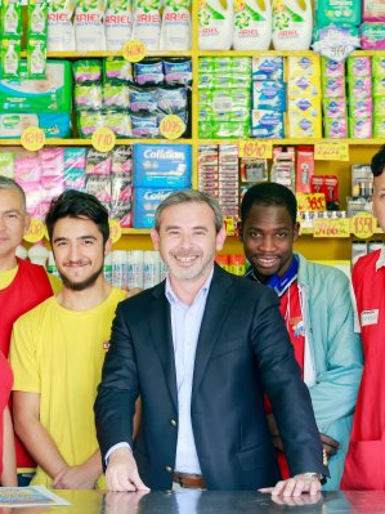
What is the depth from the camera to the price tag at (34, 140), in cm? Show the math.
Opposite edges: (33, 125), (33, 151)
Real size across the view: about 12.3 cm
Size in pixels = 151 - 125 = 26 px
Focal length: about 1020 px
Depth = focal length * real size / size in pixels = 1020 * 12.3 / 26 = 482.5 cm
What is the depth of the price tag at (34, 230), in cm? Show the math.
Opposite edges: (34, 218), (34, 243)
Real size across the view: about 12.0 cm
Size in pixels = 243 - 218 = 25 px
Depth = focal length * real size / size in pixels = 1020 * 12.0 / 25 = 489.6 cm
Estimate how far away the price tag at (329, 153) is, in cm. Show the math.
Opposite edges: (313, 151), (349, 152)
Real size across the view: about 17.0 cm
Size in pixels = sqrt((349 - 313)^2 + (152 - 151)^2) = 36 px
Depth = focal length * real size / size in pixels = 1020 * 17.0 / 36 = 481.7 cm
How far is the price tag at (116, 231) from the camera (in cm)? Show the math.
Opposite edges: (113, 219), (113, 244)
Real size across the view: about 11.8 cm
Size in pixels = 244 - 219 = 25 px
Depth = focal length * real size / size in pixels = 1020 * 11.8 / 25 = 481.4 cm
